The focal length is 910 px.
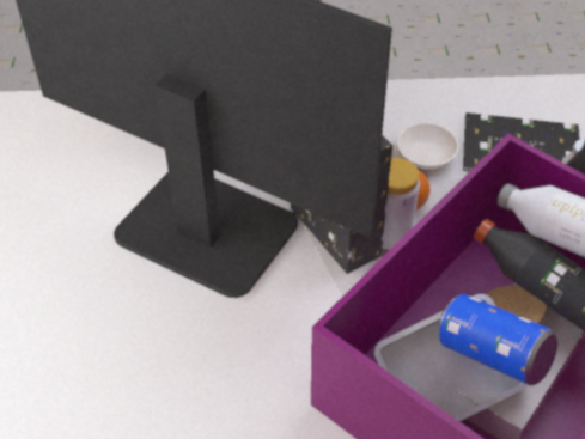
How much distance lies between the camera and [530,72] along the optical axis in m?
2.857

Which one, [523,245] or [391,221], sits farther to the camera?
[391,221]

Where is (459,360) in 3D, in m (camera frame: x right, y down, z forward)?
(0.200, 0.169, 1.078)

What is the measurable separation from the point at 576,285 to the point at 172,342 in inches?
20.07

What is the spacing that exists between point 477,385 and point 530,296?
0.485 ft

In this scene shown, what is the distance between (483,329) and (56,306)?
1.855ft

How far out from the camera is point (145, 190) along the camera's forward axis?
1351 mm

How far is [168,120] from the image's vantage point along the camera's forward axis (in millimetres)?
1113

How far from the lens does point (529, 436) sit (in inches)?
42.52

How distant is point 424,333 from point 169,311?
1.122 ft

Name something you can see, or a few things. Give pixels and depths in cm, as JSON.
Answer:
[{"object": "can", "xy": [498, 339], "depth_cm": 97.9}, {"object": "monitor", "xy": [201, 86], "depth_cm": 107.9}, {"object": "bowl", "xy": [427, 145], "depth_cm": 140.5}]

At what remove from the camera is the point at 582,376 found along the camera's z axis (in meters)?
1.133

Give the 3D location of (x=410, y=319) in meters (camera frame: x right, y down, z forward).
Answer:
(0.156, 0.132, 1.192)

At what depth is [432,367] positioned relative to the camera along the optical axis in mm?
1078

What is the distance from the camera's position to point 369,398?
99.7cm

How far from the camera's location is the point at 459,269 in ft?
4.086
